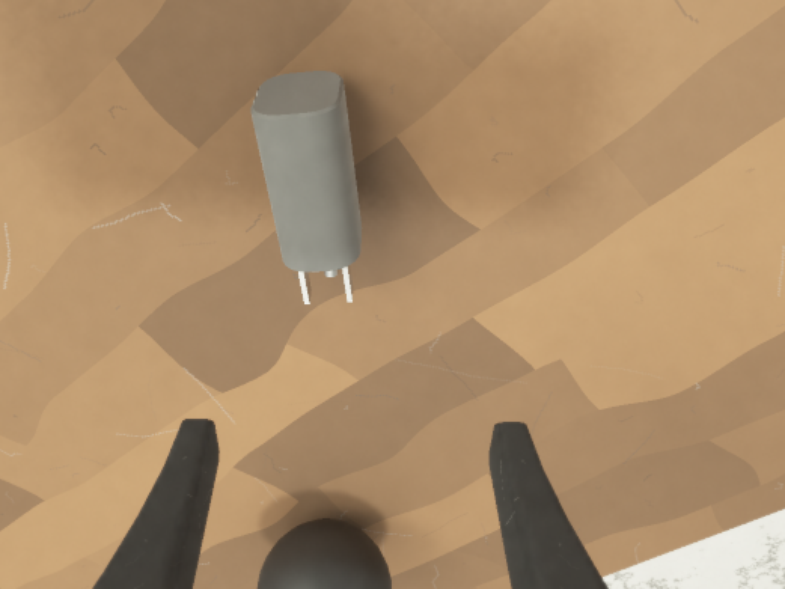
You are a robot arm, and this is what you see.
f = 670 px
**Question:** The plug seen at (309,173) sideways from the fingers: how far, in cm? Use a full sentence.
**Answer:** The arm's lateral step to align the jaws with the plug seen at (309,173) is 1.2 cm left.

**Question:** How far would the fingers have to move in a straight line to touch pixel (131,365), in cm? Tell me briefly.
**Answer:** Straight-line range from the fingertips to pixel (131,365): 14.3 cm.

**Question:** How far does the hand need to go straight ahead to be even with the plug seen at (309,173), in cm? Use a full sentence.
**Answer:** The approach-axis offset between the TCP and the plug seen at (309,173) is 6.0 cm.

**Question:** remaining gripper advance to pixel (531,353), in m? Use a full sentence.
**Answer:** The remaining forward travel before the fingers are even with pixel (531,353) is 0.085 m.

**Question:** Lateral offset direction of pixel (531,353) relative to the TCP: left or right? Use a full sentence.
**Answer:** Compared with the jaws, pixel (531,353) is off to the right.

